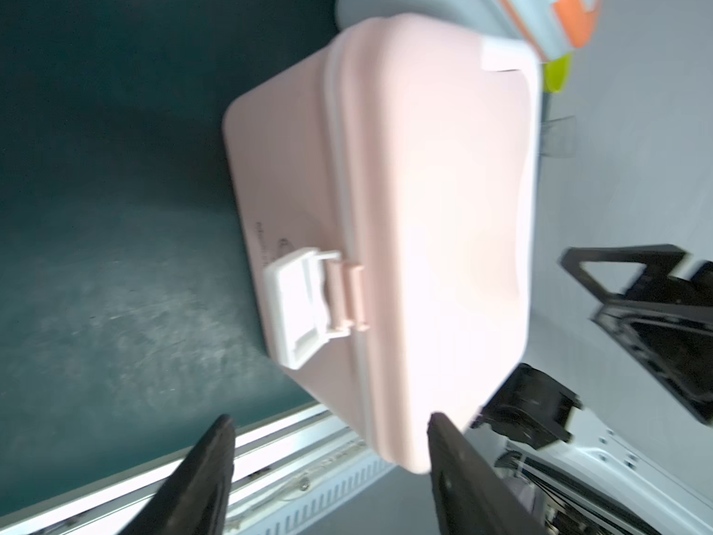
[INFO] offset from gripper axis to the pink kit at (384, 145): Right 0.021 m / up 0.070 m
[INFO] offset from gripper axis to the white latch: Left 0.008 m / up 0.005 m
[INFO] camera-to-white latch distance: 0.141 m
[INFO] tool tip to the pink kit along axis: 0.066 m
